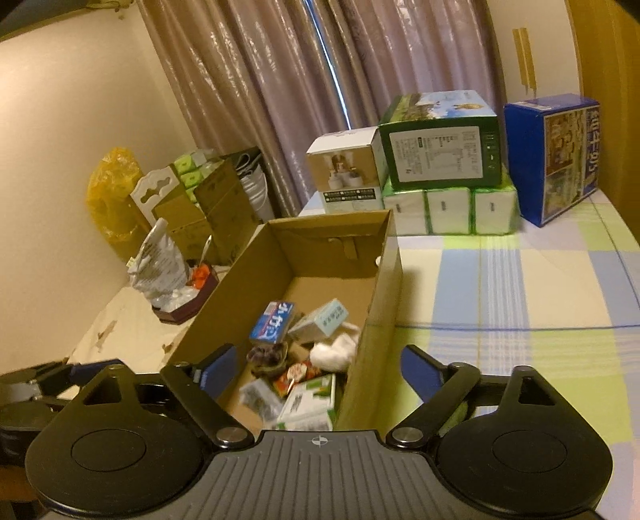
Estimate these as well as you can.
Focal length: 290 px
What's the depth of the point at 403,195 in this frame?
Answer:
I'd estimate 50.6cm.
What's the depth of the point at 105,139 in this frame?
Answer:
I'd estimate 125.2cm.
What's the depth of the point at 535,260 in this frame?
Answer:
I'd estimate 41.0cm.
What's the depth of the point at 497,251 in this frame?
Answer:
I'd estimate 45.6cm.
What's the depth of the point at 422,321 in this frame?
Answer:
I'd estimate 41.1cm.
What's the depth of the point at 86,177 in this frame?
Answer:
I'd estimate 119.0cm.
